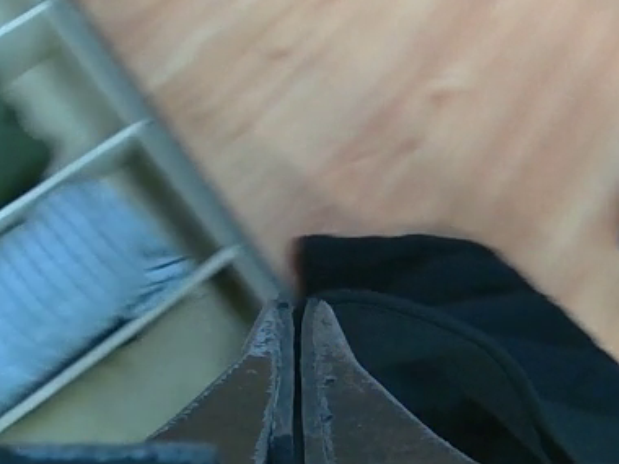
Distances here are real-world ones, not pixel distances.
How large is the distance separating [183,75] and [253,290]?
0.377ft

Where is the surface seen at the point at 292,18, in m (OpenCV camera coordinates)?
(-0.008, -0.103, 0.339)

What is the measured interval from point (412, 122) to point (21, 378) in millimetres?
210

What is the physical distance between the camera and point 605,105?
37.3 cm

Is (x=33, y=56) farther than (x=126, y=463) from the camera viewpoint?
Yes

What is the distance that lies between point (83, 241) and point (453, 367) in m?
0.143

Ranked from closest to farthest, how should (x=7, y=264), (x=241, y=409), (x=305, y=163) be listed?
(x=241, y=409) < (x=7, y=264) < (x=305, y=163)

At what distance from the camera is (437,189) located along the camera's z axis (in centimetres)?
34.2

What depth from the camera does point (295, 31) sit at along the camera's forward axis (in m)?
0.338

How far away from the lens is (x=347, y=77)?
34.1cm

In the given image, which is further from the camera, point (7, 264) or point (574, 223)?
point (574, 223)

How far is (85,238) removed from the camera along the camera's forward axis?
0.788 feet

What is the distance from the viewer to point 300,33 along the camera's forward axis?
13.33 inches

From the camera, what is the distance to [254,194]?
1.052ft

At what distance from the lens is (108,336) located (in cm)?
25.2

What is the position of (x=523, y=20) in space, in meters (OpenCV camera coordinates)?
(0.112, -0.111, 0.369)

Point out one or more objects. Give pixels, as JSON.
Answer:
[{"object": "underwear", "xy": [530, 357]}]

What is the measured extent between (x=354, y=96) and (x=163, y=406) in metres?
0.172
